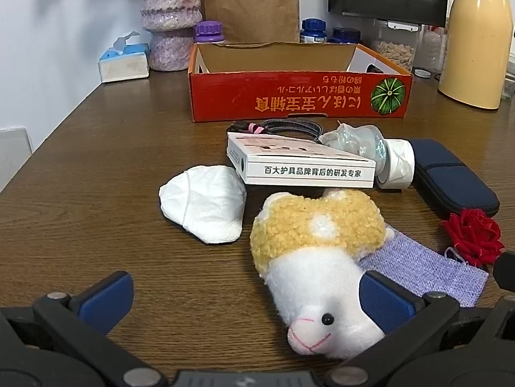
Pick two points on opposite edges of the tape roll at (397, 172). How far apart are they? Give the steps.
True span ≈ 5.0 cm
Edge pixels: (392, 189), (403, 139)
Span in pixels = √((403 - 392)² + (189 - 139)²) = 51 px
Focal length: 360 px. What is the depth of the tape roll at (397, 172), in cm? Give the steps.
Depth = focal length · true span / span in pixels = 360 · 5.0 / 51 = 35.3 cm
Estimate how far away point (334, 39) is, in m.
0.761
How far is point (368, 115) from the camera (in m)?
0.510
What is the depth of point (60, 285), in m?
0.246
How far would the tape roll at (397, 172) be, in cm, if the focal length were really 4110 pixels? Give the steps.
Depth = focal length · true span / span in pixels = 4110 · 5.0 / 51 = 402.9 cm
